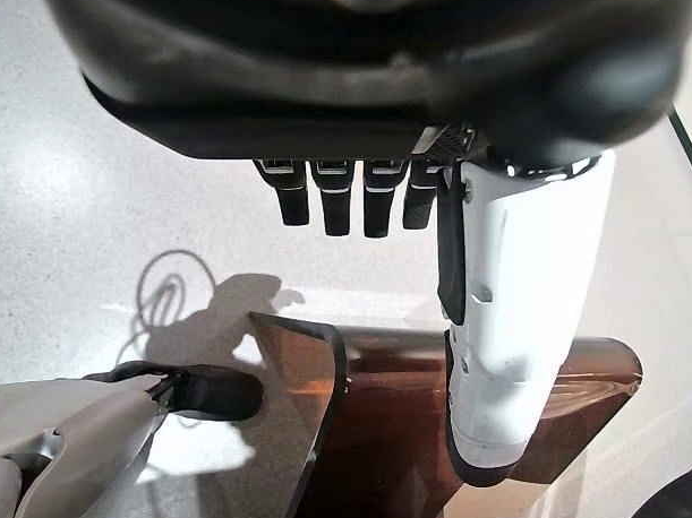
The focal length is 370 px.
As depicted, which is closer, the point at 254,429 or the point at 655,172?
the point at 254,429

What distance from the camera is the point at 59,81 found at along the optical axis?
496mm

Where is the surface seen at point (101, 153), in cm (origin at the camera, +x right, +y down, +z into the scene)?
(-31.8, -13.8, 49.0)

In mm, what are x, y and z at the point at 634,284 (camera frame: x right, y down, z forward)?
(731, 65, 896)

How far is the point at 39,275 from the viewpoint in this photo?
428 millimetres

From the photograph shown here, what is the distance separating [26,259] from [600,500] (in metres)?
0.983

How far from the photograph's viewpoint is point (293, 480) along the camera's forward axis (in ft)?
1.527

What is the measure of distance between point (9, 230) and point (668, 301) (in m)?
1.348

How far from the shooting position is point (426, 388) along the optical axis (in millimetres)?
189

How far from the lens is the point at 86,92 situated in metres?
0.505

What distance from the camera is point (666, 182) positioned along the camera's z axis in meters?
1.116

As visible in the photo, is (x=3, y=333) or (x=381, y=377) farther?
(x=3, y=333)

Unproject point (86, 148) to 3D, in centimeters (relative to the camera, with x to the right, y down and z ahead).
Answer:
(-33.4, -14.2, 48.5)

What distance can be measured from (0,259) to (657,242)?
1387 mm

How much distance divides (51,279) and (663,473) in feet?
3.763

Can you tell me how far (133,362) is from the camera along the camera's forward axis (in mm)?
433

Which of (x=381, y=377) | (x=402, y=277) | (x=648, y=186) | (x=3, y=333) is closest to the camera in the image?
(x=381, y=377)

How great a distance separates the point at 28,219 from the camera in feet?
1.441

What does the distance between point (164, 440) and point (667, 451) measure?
1.002 meters

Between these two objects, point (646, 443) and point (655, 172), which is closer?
point (646, 443)

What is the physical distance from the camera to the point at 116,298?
17.69 inches

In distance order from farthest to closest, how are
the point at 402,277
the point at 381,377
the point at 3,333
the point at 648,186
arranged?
the point at 648,186 > the point at 402,277 > the point at 3,333 > the point at 381,377

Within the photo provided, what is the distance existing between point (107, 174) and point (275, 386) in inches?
13.81
